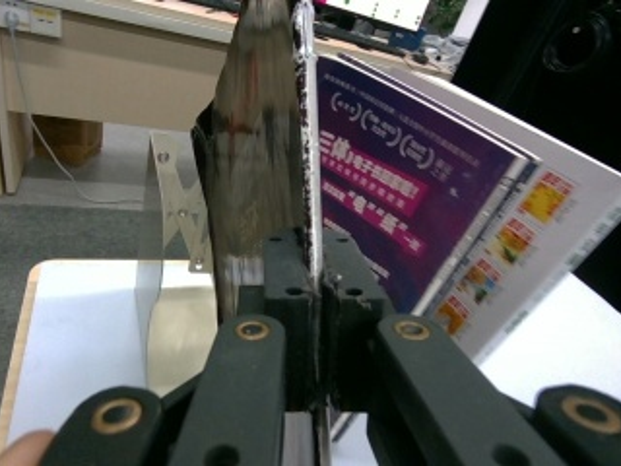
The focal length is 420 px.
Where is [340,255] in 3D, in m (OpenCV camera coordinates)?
(0.007, 0.005, 0.100)

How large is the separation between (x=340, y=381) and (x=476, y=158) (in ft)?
0.618

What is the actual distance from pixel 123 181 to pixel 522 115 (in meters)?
1.553

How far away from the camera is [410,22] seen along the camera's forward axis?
1.891 m

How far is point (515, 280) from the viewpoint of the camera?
0.295 metres

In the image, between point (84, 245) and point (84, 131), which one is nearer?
point (84, 245)

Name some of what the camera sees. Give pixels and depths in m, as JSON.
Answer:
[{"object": "magazine", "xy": [301, 146], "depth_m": 0.092}, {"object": "purple back cover", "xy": [414, 183], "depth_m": 0.271}]

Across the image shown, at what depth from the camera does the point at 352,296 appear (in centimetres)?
8.4

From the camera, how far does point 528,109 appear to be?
1.465 metres

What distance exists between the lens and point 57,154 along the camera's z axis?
1690mm

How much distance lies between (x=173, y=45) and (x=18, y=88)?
51.6 centimetres

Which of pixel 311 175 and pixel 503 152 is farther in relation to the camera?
pixel 503 152

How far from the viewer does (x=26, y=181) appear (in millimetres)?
1537

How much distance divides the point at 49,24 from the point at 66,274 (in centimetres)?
115.4

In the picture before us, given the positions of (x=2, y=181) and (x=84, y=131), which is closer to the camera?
(x=2, y=181)

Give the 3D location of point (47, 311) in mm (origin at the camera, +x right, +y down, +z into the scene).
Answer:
(-238, 71, 357)

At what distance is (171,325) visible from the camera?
1.274ft

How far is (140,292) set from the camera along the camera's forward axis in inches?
15.21
